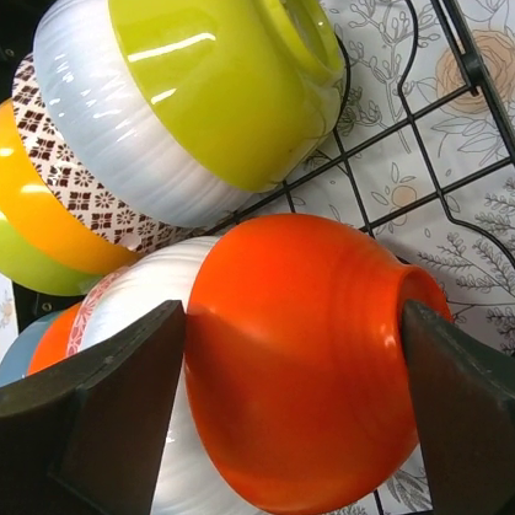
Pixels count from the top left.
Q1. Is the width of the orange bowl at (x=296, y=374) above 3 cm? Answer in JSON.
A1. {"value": true}

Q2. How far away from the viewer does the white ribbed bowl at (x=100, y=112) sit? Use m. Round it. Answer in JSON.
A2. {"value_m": 0.18}

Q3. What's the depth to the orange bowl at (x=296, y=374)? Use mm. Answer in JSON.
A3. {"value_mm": 131}

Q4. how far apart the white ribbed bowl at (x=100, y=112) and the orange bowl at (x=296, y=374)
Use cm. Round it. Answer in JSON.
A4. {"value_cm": 12}

